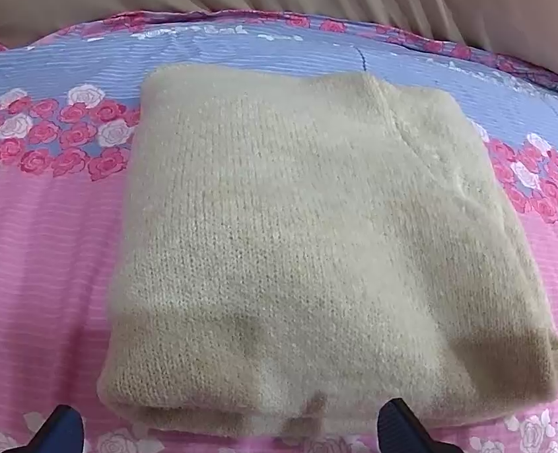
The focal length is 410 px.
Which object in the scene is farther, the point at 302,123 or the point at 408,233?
the point at 302,123

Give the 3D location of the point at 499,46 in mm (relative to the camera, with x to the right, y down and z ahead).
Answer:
(335, -281, 507)

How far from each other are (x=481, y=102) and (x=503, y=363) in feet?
1.201

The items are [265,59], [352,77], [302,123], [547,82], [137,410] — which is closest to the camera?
[137,410]

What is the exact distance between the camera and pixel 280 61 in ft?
1.332

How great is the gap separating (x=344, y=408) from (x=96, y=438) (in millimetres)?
124

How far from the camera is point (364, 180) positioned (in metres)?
0.206

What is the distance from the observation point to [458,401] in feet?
0.528

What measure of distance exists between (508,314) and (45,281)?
0.257 metres

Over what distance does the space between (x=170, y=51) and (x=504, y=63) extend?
49.2 cm

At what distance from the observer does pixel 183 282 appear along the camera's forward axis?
0.155 m

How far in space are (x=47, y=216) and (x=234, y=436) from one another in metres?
0.195

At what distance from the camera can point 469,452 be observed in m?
0.189

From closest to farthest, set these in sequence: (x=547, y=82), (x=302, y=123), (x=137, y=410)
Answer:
(x=137, y=410)
(x=302, y=123)
(x=547, y=82)

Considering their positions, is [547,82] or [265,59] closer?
[265,59]

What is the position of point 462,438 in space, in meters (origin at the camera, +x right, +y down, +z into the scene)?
(0.110, 0.115, 0.195)

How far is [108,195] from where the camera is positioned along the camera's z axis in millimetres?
267

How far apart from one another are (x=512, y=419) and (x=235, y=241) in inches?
8.06

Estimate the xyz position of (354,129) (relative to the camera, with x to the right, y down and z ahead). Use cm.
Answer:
(4.5, -5.8, 23.5)

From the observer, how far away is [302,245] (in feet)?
0.551

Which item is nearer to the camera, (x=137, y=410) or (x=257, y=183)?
(x=137, y=410)

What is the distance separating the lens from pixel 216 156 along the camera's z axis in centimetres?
19.4

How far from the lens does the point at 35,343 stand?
19.4cm
